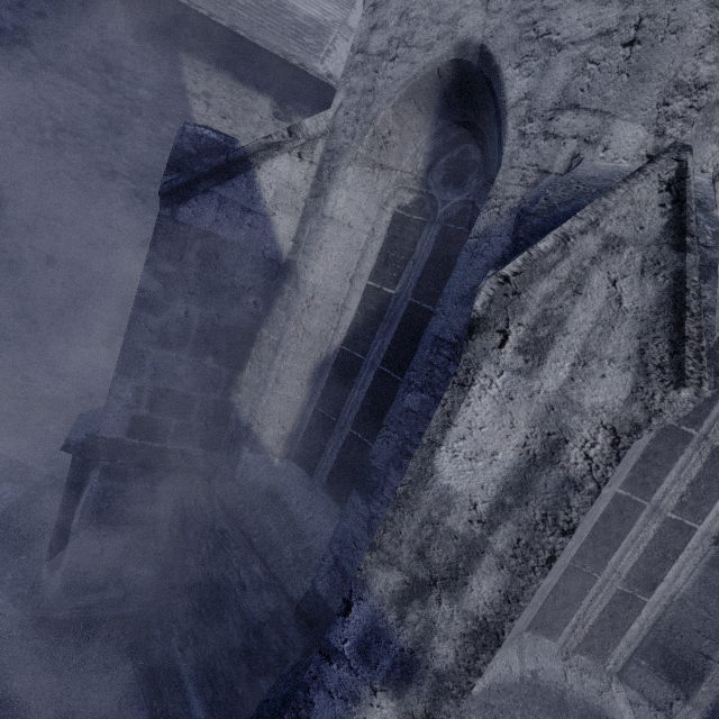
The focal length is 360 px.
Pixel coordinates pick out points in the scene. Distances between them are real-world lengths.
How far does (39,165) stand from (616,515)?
8.48 m

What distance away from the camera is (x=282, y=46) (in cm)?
525

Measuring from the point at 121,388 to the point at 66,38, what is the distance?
221 inches

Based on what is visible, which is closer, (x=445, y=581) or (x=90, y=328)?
(x=445, y=581)

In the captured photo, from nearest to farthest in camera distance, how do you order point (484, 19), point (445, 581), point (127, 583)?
point (445, 581) < point (484, 19) < point (127, 583)

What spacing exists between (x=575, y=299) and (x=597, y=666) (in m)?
3.29

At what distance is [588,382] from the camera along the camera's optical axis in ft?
3.31

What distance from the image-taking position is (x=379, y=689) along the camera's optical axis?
50.4 inches

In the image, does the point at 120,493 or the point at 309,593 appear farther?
the point at 120,493

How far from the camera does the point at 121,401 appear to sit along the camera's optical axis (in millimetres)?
3439

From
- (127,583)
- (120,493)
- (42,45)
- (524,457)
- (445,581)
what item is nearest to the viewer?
(524,457)

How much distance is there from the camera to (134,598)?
419 cm

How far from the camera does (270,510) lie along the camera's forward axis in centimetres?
335

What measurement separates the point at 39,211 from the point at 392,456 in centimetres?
694

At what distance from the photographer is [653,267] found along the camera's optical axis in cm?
93

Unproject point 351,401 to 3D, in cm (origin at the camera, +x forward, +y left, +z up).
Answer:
(334, 8, -39)

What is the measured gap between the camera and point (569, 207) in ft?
4.62

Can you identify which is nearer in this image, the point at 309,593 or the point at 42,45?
the point at 309,593

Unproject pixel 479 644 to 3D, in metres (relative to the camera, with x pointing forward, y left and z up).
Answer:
(1.14, -0.38, -0.91)

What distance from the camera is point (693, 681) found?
2.50m

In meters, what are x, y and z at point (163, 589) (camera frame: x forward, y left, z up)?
(4.29, 2.34, -2.74)

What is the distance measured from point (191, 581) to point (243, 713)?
50.5 inches

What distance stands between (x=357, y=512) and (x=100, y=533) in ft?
9.79
